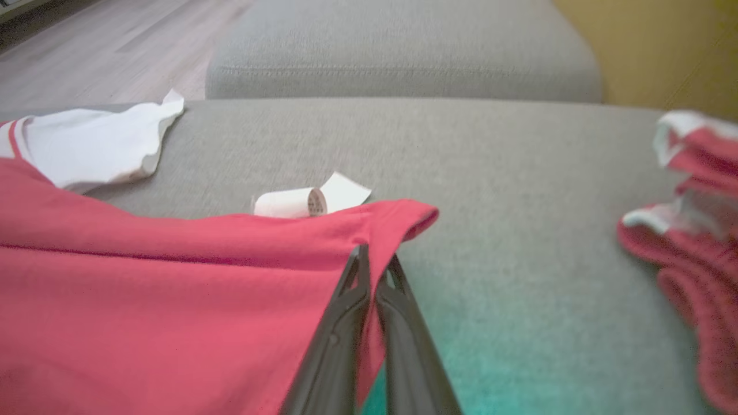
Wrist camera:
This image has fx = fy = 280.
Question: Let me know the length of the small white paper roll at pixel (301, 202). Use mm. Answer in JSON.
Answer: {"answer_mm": 31}

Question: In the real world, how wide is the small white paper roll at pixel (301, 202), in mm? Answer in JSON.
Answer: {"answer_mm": 12}

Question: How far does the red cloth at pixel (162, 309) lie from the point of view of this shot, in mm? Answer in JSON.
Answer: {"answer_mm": 102}

